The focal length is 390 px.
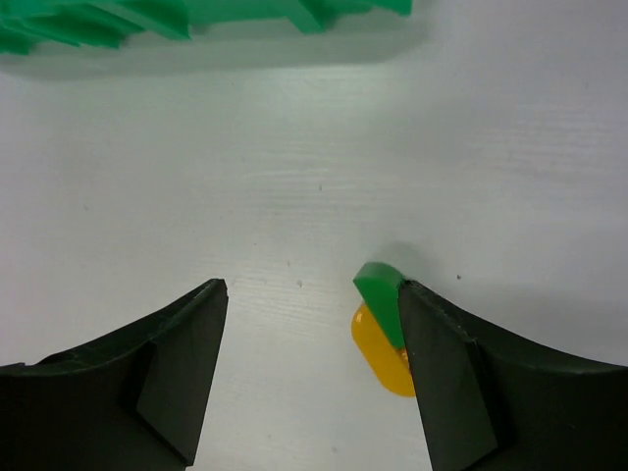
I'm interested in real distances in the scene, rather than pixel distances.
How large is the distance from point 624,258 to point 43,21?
0.343 m

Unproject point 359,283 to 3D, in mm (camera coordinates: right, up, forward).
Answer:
(28, -28, 222)

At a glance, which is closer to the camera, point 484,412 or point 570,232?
point 484,412

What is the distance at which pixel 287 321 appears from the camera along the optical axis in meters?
0.278

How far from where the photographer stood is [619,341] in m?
0.212

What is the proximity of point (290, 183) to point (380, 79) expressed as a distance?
0.084 meters

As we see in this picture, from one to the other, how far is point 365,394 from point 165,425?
204 millimetres

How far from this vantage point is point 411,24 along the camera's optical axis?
0.214 meters

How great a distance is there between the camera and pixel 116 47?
27.1 cm

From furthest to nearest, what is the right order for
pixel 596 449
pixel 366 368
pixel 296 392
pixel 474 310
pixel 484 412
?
pixel 296 392 > pixel 366 368 > pixel 474 310 > pixel 484 412 > pixel 596 449

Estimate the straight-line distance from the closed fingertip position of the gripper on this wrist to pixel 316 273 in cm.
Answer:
11.4

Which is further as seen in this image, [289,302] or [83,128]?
[83,128]

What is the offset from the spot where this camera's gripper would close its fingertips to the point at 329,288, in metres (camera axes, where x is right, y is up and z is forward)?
(0.012, -0.016, 0.113)

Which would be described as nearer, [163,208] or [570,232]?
[570,232]

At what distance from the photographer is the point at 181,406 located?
102mm

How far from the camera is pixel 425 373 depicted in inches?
4.48

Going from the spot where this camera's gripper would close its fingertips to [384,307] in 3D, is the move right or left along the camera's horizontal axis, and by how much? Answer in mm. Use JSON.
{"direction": "right", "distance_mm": 41}

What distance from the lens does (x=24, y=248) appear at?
35.3 cm

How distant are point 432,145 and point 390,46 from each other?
61 mm

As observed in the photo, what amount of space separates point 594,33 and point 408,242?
0.140 metres

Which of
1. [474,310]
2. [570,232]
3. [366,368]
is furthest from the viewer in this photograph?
[366,368]

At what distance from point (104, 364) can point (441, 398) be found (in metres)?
0.080

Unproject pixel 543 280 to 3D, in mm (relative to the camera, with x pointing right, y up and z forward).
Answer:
(133, -26, 219)

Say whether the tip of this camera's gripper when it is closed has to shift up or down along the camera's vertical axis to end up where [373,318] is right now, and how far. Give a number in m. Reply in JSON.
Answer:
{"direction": "down", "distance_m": 0.028}

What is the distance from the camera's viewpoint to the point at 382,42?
22.1 centimetres

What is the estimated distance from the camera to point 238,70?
251mm

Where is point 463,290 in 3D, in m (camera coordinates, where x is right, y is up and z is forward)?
(0.093, -0.035, 0.234)
